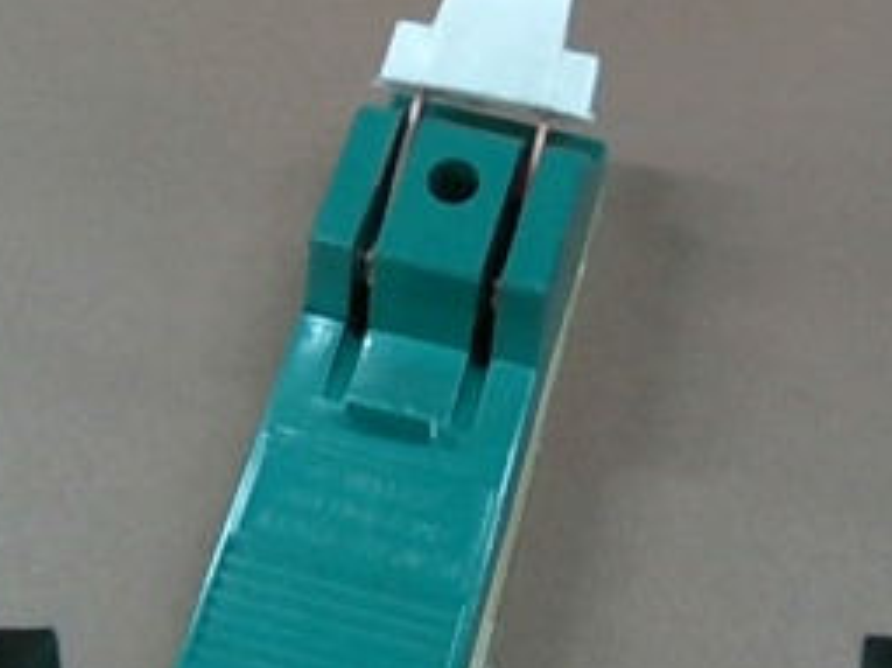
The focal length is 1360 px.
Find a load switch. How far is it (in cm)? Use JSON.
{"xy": [414, 466], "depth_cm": 22.2}
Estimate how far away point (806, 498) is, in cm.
25.3
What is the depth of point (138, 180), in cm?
28.2
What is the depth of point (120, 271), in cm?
27.1
